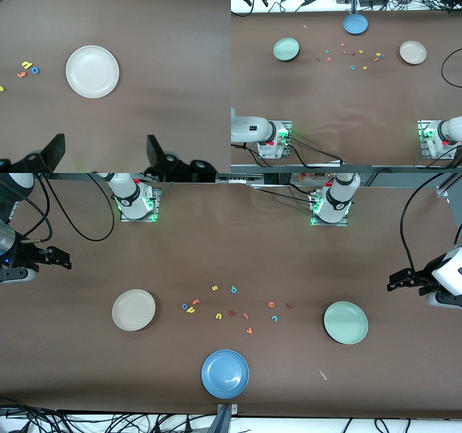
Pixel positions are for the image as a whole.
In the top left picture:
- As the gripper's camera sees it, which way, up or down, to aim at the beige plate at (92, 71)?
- Up
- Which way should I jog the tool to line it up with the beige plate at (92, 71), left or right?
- Left
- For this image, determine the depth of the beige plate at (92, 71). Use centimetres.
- 54.4cm
